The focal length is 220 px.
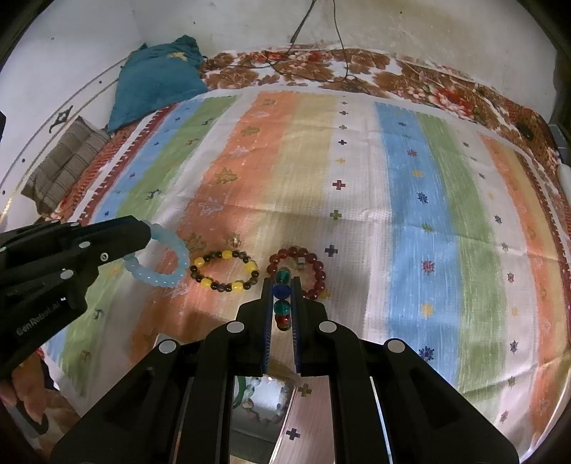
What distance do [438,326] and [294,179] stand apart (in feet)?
0.977

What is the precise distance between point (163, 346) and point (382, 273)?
0.247 meters

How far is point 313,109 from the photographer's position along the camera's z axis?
45.2 centimetres

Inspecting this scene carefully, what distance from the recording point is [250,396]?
0.187 metres

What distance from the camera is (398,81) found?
513 millimetres

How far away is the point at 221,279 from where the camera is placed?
0.871 feet

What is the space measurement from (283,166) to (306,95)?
0.291 metres

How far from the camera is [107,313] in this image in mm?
240

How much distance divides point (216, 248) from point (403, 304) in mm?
253

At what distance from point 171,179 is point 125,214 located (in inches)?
4.61

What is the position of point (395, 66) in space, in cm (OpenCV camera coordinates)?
(38.8, -58.5, 52.9)

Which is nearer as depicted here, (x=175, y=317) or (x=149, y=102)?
(x=175, y=317)

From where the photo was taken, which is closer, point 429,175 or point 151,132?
point 429,175

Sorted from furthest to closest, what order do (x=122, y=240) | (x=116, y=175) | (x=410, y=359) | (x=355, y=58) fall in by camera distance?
(x=355, y=58)
(x=116, y=175)
(x=122, y=240)
(x=410, y=359)

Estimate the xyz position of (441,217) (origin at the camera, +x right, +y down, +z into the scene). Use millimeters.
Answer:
(243, -25, 278)

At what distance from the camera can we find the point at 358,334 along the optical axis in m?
0.213

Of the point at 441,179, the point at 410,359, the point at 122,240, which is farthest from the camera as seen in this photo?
the point at 441,179

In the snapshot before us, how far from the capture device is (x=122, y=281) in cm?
26.9

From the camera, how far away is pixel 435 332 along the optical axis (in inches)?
7.87

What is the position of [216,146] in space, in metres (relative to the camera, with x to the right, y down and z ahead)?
(-0.141, -0.179, 0.412)

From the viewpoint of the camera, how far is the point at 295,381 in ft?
0.645

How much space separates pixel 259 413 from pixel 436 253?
0.975ft
